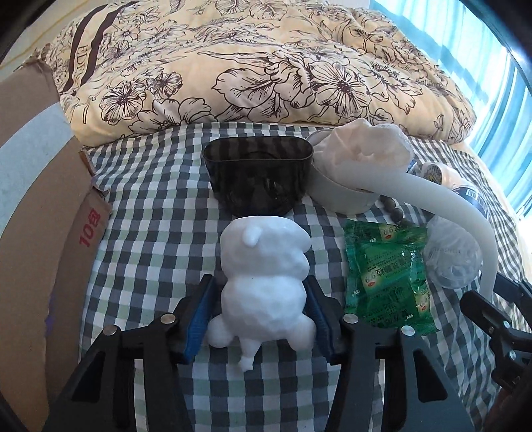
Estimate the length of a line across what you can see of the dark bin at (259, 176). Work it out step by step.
Real span: about 7.1 cm
Opposite edges: (209, 178), (309, 175)
Apparent span = sqrt((309 - 209)^2 + (178 - 175)^2) = 100 px
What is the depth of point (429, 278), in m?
0.120
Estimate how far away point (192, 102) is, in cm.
19.0
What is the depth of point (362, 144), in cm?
13.1
